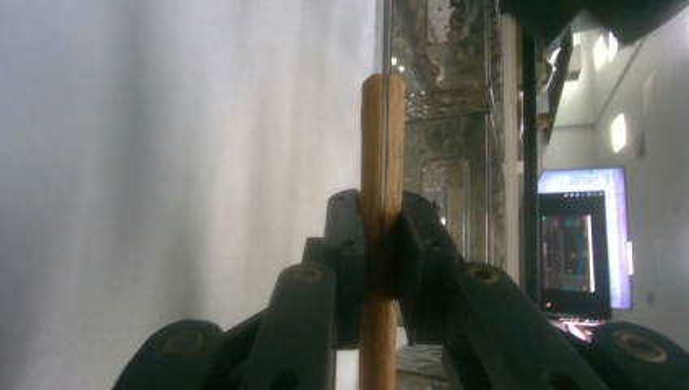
- From the camera's point of view, is the spot at [239, 168] or the spot at [636, 122] farther away?
(A) the spot at [239, 168] (B) the spot at [636, 122]
- B
- For this image, determine the depth of the spot at [619, 265].
(A) 305 centimetres (B) 179 centimetres
- A
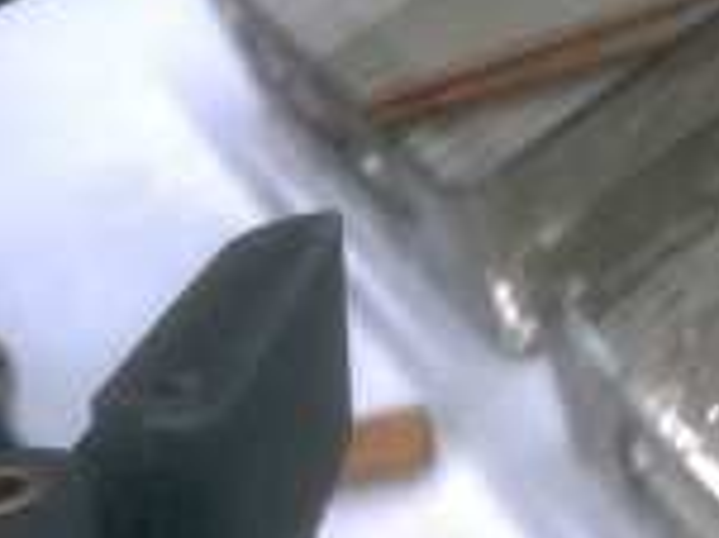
- From the camera's point of view, is the spot at [545, 464] or the spot at [316, 230] farther away?
(A) the spot at [545, 464] (B) the spot at [316, 230]
- A
- For this image, determine the depth of the spot at [173, 530].
(A) 7 centimetres (B) 14 centimetres
- A
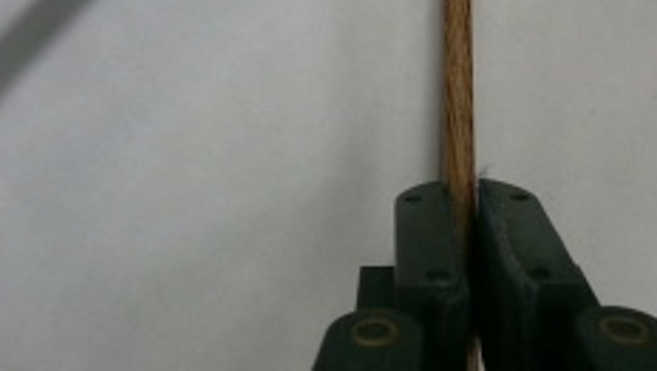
- For this image, determine the depth of the spot at [43, 12].
(A) 20 centimetres (B) 8 centimetres (C) 12 centimetres (D) 32 centimetres
- C
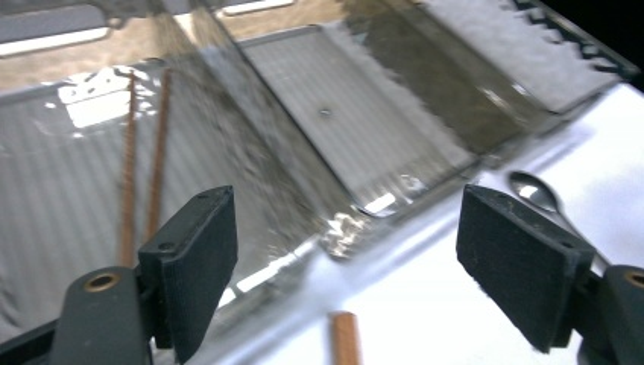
- For this image, determine the depth of the spot at [58, 40].
(A) 8 centimetres (B) 14 centimetres (C) 26 centimetres
- C
